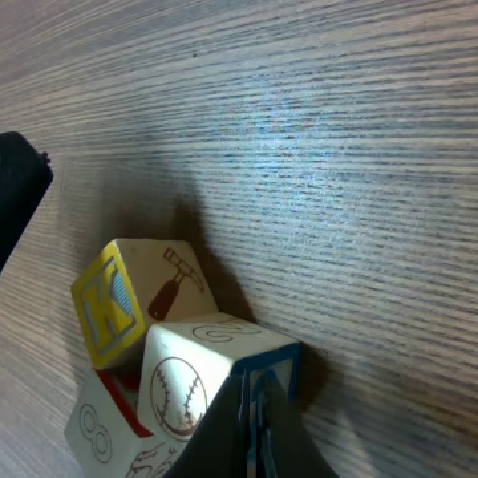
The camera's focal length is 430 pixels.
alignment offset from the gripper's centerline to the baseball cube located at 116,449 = left 1.5 in; down 1.3 in
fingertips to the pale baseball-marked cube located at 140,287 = 1.8 in
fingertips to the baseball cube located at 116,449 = 2.0 in
